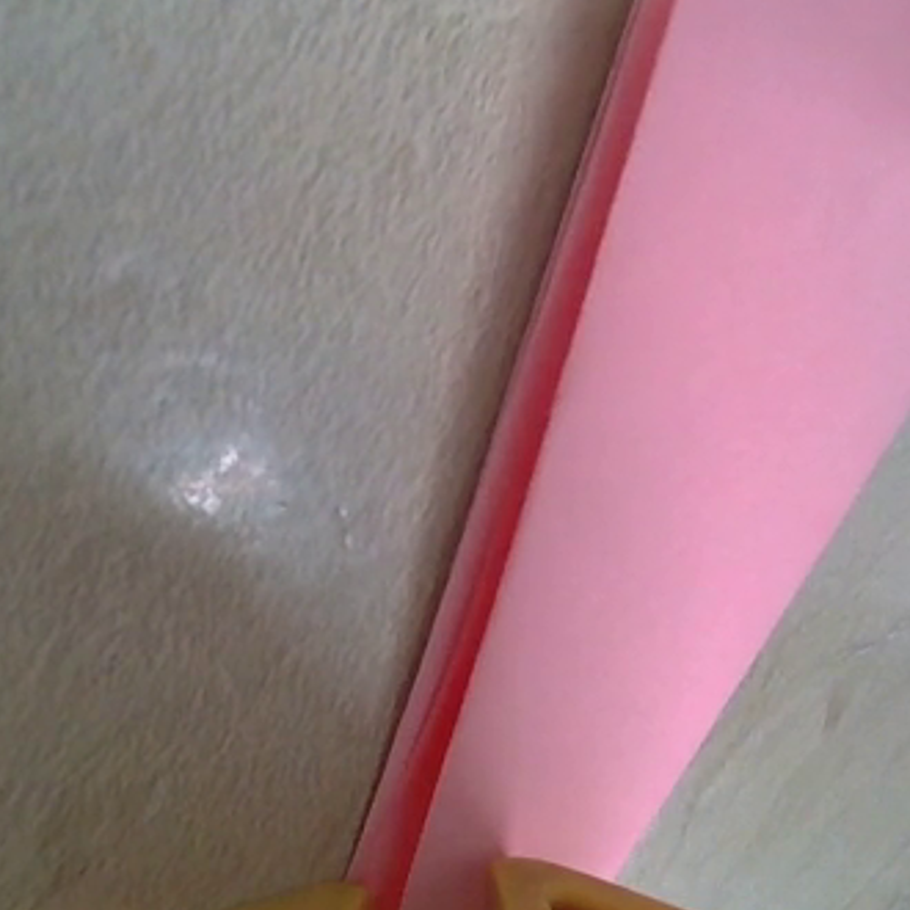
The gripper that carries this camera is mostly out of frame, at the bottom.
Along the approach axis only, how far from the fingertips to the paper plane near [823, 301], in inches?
About 1.3 inches.
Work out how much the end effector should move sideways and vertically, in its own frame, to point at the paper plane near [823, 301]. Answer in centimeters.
Right 4.0 centimeters / up 4.5 centimeters.
